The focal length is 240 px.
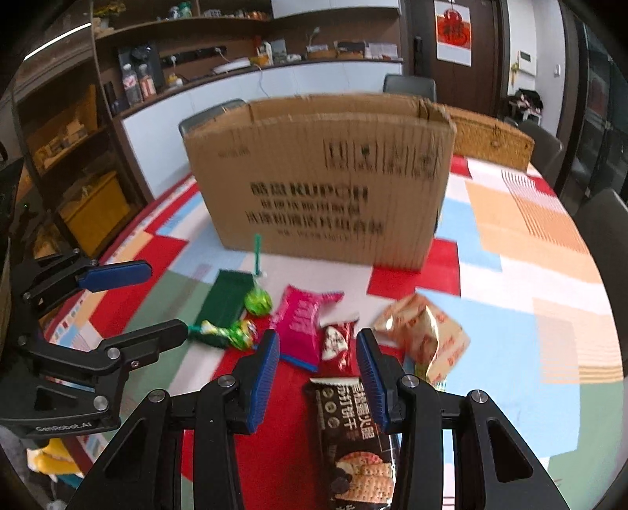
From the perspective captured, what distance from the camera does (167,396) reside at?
0.209 feet

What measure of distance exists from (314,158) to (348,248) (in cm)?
9.6

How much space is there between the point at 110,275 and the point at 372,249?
223 millimetres

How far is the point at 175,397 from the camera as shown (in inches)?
2.68

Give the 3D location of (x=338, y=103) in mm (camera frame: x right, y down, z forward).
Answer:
(25, -202, 243)

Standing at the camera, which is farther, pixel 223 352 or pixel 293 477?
pixel 223 352

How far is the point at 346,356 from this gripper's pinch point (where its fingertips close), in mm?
54

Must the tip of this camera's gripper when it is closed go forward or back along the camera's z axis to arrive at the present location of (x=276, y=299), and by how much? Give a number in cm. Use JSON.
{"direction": "forward", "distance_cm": 10.4}

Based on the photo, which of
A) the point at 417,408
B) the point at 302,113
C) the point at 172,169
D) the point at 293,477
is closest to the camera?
the point at 417,408

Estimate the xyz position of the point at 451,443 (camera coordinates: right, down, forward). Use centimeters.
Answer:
(10.1, 13.1, 12.6)

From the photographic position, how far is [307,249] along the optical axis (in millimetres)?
250

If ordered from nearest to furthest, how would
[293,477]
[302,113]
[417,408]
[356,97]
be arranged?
[417,408] < [293,477] < [356,97] < [302,113]

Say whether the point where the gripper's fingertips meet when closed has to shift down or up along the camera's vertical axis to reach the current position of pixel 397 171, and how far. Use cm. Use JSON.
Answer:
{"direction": "up", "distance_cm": 10.8}

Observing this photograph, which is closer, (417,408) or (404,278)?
(417,408)

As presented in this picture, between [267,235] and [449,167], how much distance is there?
7.22 inches

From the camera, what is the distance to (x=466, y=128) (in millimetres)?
385

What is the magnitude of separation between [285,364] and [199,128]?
240 millimetres

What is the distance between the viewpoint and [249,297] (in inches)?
8.40

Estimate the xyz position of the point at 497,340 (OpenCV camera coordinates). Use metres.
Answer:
(0.168, 0.066, 0.174)

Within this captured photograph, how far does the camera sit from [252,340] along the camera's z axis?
0.624 feet

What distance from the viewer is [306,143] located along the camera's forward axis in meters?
0.159

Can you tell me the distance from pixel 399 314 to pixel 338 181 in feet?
0.362

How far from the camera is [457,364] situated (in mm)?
168

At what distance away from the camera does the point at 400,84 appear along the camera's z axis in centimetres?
121.9

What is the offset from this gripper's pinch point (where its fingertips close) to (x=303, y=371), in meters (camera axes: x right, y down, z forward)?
(-0.013, 0.045, 0.053)

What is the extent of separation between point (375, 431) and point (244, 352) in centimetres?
12.7

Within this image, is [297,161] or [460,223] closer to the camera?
[297,161]
